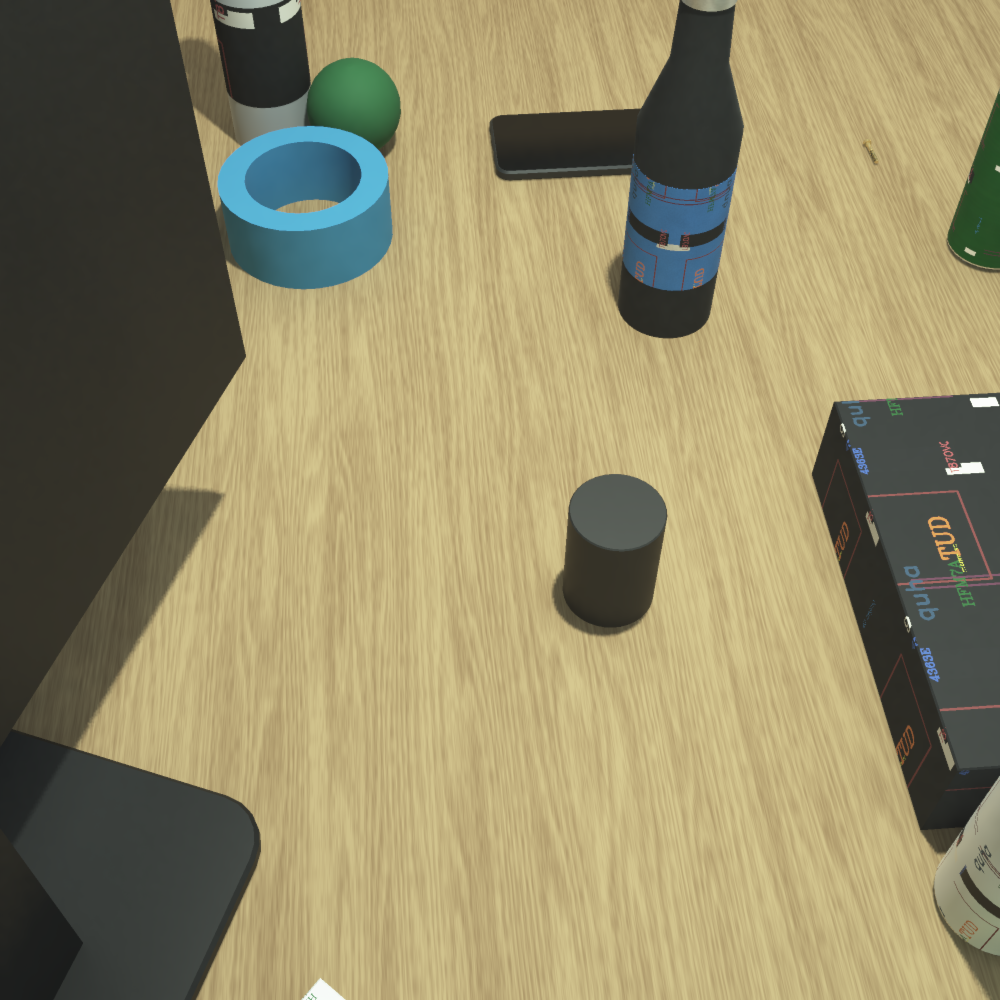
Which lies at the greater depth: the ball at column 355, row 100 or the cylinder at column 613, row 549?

The ball.

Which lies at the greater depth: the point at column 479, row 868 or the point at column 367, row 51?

The point at column 367, row 51.

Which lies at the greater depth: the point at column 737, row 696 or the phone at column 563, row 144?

The phone at column 563, row 144.

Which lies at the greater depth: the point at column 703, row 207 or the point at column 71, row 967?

The point at column 703, row 207.

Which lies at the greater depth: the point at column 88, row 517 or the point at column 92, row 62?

The point at column 88, row 517.

